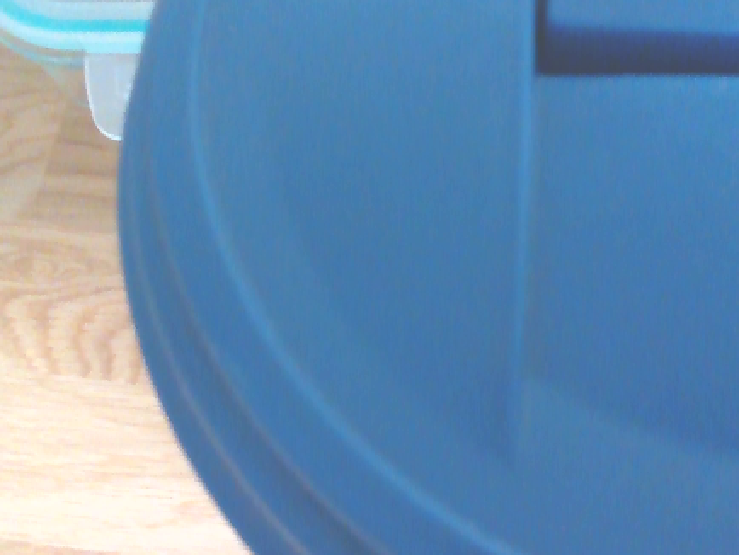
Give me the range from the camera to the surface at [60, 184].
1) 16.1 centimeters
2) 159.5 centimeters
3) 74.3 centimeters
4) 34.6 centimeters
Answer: 4
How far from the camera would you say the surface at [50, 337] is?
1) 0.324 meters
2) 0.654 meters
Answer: 1
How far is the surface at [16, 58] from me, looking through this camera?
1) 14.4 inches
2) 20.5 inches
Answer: 1
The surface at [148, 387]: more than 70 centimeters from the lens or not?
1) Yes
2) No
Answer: 2
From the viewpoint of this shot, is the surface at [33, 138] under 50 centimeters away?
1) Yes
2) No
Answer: 1
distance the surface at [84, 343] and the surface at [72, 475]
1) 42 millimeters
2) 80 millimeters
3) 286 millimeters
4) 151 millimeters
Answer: 1
